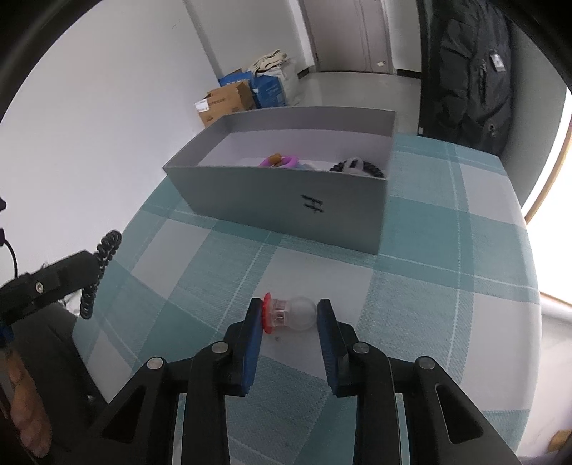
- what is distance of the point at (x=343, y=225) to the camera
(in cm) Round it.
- Around 13 centimeters.
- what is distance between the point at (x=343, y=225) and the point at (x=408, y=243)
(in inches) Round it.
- Around 2 inches.
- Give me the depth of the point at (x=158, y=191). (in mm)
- Around 255 millimeters.
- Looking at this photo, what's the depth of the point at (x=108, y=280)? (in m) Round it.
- Around 0.19 meters.
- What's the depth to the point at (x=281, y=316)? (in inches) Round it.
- Around 5 inches.
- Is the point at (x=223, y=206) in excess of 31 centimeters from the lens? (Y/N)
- N.
